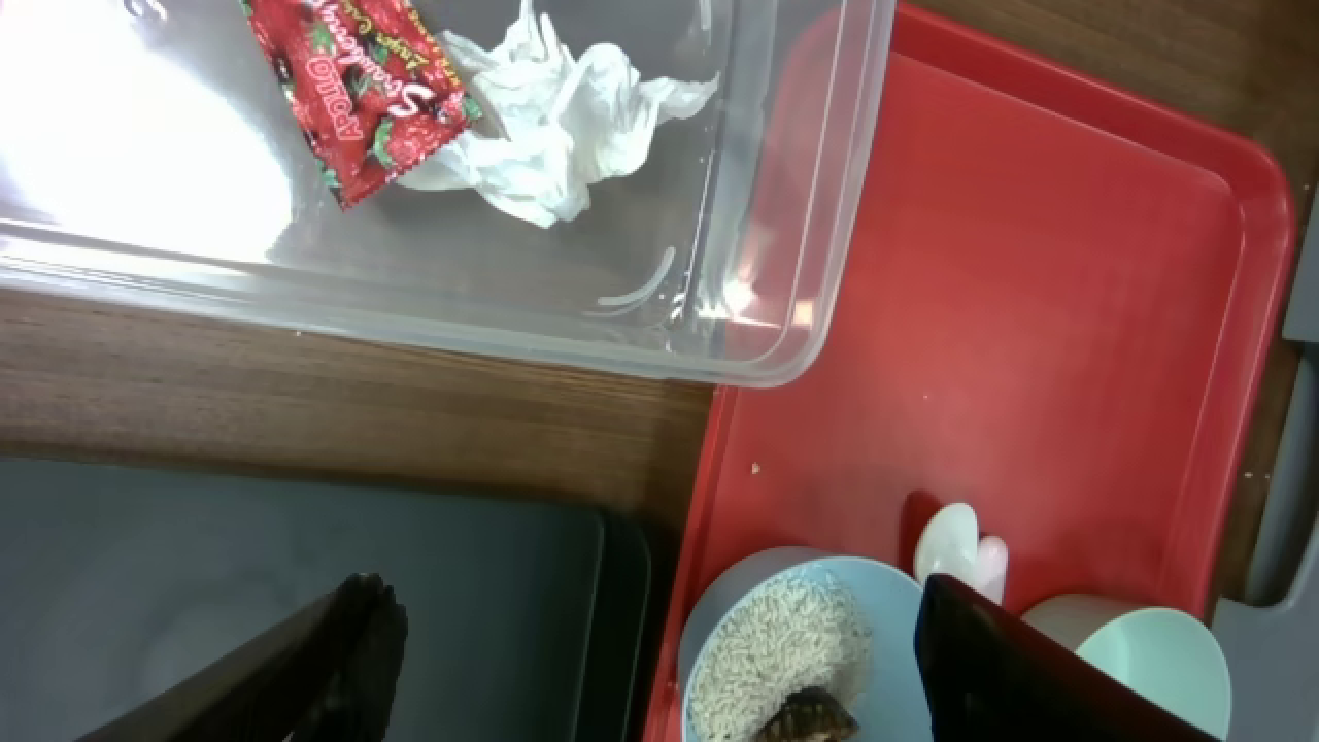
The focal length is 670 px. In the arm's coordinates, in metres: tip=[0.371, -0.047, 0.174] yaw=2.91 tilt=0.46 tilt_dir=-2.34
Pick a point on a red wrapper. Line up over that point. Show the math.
Red wrapper: pixel (382, 106)
Going straight down, the gripper lands at: (546, 426)
Offset right in the picture ≈ -0.056 m
Offset up in the picture ≈ 0.110 m
Picture right, in the arm's axes = (cos(yaw), sin(yaw)) = (cos(2.91), sin(2.91)) = (-0.973, 0.230)
Picture up, in the arm's axes = (-sin(yaw), cos(yaw)) = (-0.230, -0.973)
Move = offset right × picture right + offset up × picture up = -0.056 × (-0.973, 0.230) + 0.110 × (-0.230, -0.973) = (0.029, -0.120) m
Goal = tip + move = (0.371, -0.047) + (0.029, -0.120) = (0.400, -0.167) m
Length of the move = √(0.029² + (-0.120)²) = 0.123 m
Lined up before moving (within 0.02 m)? 0.123 ≥ 0.02, so no
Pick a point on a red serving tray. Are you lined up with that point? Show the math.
Red serving tray: pixel (1033, 378)
Going straight down, the gripper lands at: (546, 426)
Offset right in the picture ≈ 0.239 m
Offset up in the picture ≈ 0.018 m
Picture right, in the arm's axes = (cos(yaw), sin(yaw)) = (cos(2.91), sin(2.91)) = (-0.973, 0.230)
Picture up, in the arm's axes = (-sin(yaw), cos(yaw)) = (-0.230, -0.973)
Move = offset right × picture right + offset up × picture up = 0.239 × (-0.973, 0.230) + 0.018 × (-0.230, -0.973) = (-0.237, 0.037) m
Goal = tip + move = (0.371, -0.047) + (-0.237, 0.037) = (0.134, -0.010) m
Length of the move = √((-0.237)² + 0.037²) = 0.240 m
Lined up (within 0.02 m)? 0.240 ≥ 0.02, so no
